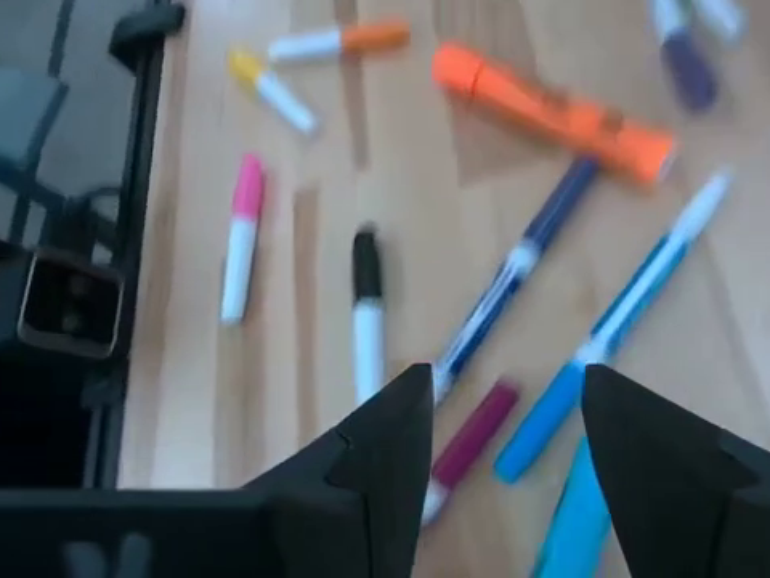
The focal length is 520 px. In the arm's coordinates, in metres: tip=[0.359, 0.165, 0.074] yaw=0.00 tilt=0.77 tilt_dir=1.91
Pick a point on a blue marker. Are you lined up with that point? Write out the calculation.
Blue marker: pixel (618, 336)
Spot straight below the gripper: (558, 421)
Error right in the image ≈ 0.022 m
Error up in the image ≈ 0.028 m
Image right, in the arm's axes = (cos(yaw), sin(yaw)) = (cos(0.00), sin(0.00)) = (1.000, 0.000)
Image up, in the arm's axes = (-sin(yaw), cos(yaw)) = (0.000, 1.000)
Move = error right × image right + error up × image up = 0.022 × (1.000, 0.000) + 0.028 × (0.000, 1.000) = (0.022, 0.028) m
Target = tip + move = (0.359, 0.165) + (0.022, 0.028) = (0.381, 0.193) m
Distance to move = √(0.022² + 0.028²) = 0.036 m
Lined up (within 0.02 m)? 0.036 ≥ 0.02, so no
